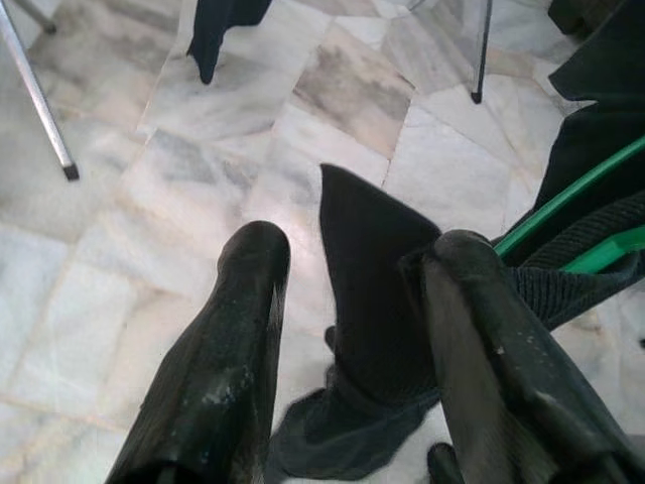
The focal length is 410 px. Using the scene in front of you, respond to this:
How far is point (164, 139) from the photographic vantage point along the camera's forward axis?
90.7 centimetres

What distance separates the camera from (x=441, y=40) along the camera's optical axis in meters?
1.224

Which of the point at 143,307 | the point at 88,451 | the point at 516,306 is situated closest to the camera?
the point at 516,306

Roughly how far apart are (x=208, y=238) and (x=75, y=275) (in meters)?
0.251

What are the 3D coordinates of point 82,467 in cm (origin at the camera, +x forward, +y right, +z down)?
(64.0, -38.5, 35.3)

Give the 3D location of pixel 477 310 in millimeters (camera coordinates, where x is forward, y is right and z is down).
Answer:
(70, 27, 11)

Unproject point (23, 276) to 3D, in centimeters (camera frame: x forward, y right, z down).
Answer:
(73.0, -54.6, 5.6)

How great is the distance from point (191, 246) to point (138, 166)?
0.223 metres

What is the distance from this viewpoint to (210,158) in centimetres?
90.7

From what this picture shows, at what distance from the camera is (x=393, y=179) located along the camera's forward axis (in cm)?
97.6

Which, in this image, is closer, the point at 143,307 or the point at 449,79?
the point at 143,307

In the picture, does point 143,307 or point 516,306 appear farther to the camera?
point 143,307

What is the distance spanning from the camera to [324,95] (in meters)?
1.042

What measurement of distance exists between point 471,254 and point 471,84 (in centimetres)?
124.5

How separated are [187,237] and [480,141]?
78.9 centimetres

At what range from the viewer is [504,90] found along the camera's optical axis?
1.184 m

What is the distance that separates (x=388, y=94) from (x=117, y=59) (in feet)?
2.262

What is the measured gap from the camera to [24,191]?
79.9 centimetres

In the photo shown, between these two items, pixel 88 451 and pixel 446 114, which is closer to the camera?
pixel 88 451

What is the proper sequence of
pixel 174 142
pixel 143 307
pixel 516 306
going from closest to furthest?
pixel 516 306 < pixel 143 307 < pixel 174 142

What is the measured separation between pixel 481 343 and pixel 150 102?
1.037 m

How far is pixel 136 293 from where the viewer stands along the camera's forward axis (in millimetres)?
756

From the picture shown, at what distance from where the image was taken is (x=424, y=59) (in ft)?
3.847
